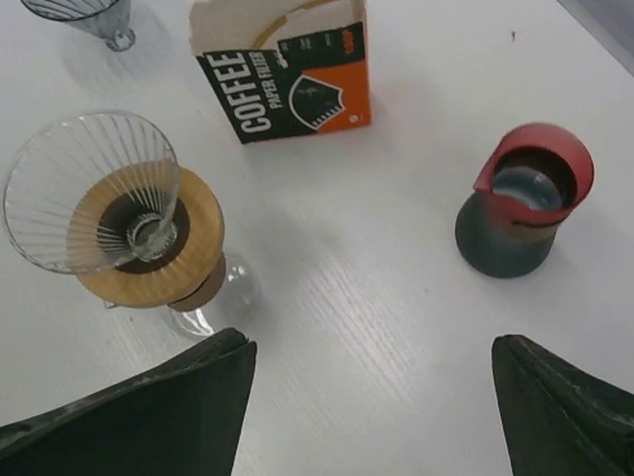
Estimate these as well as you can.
How far across, left or right, is the round wooden collar at [154, 288] from the jaws? Measure in inches.

5 to the left

What's the depth of the round wooden collar at [154, 288] in this frame? Measure in inches. Digits only.

12

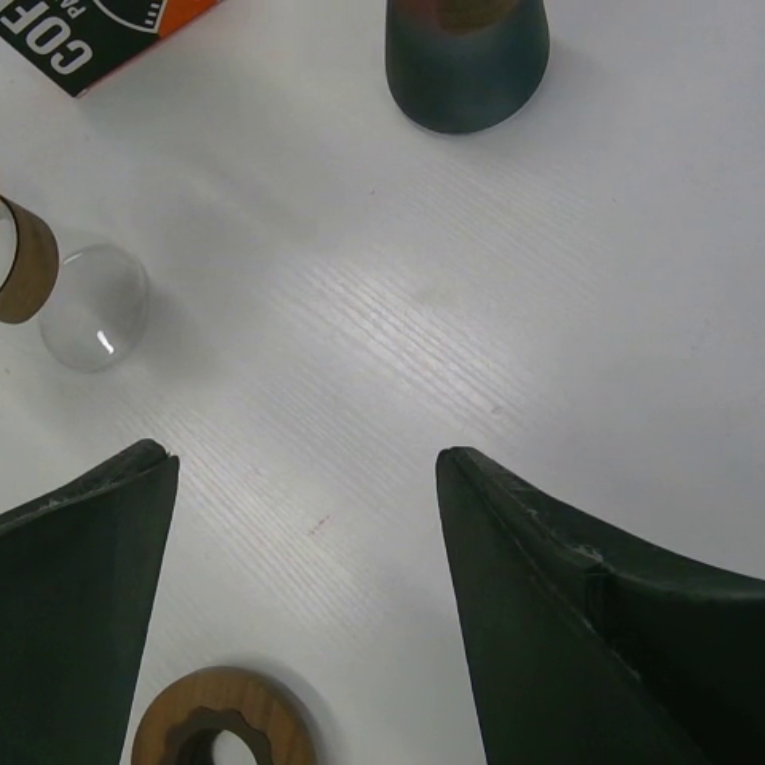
How far across, left or right, is the round wooden collar at [217, 700] from the jaws? Measure in inches.

2 to the left

What's the depth of the round wooden collar at [217, 700] in this frame? Measure in inches. Digits only.

13

